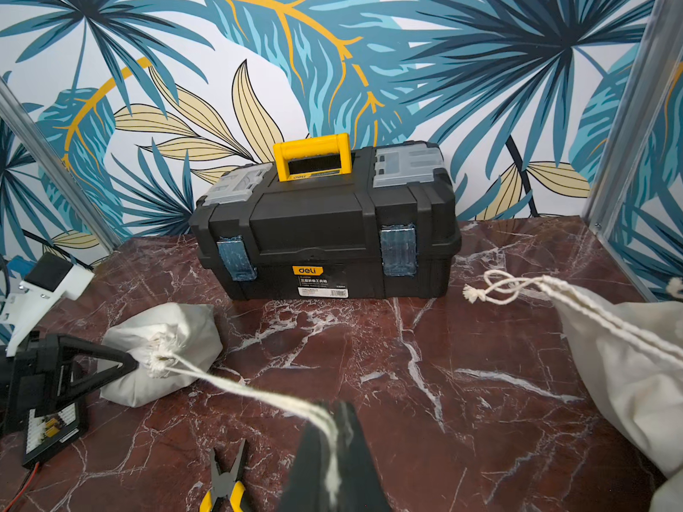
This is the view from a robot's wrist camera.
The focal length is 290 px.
| the surface at (x=245, y=37) observed depth | 49.7 centimeters |
| distance camera to the surface at (x=22, y=46) | 55.1 centimeters |
| line length the surface at (x=22, y=46) to the surface at (x=118, y=475) | 77.7 centimeters |
